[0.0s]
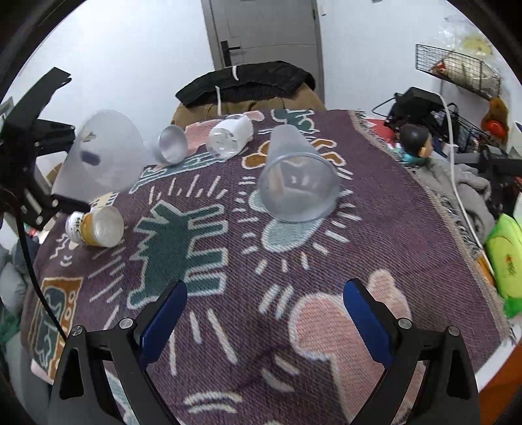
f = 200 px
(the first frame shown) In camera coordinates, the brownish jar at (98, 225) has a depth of 21.3 cm.
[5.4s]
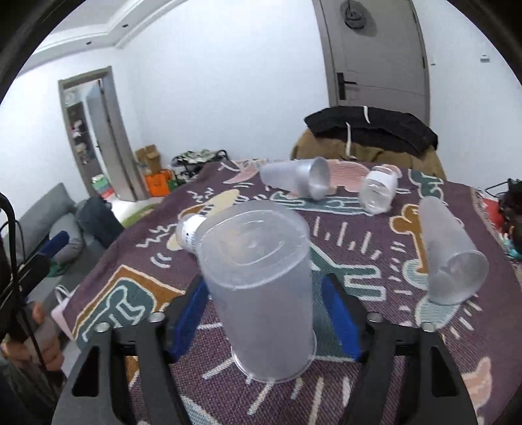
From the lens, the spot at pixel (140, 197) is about 255.2 cm away.
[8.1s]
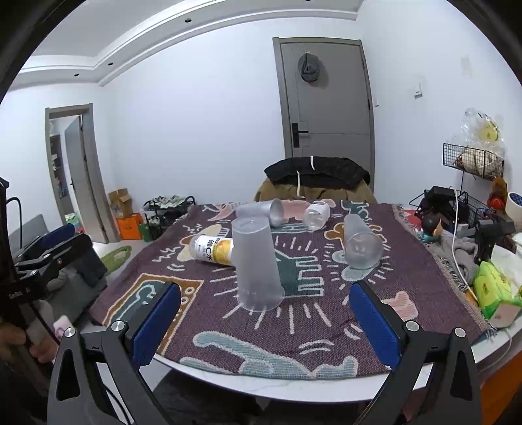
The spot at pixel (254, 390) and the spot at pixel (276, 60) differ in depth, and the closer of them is the spot at pixel (254, 390).
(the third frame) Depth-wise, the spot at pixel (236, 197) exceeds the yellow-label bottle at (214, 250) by 166.1 cm.
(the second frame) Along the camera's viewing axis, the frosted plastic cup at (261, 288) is 7.9 cm out.
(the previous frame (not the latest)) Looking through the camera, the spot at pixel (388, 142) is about 53.0 cm away.
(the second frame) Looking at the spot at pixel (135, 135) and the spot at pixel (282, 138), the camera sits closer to the spot at pixel (282, 138).
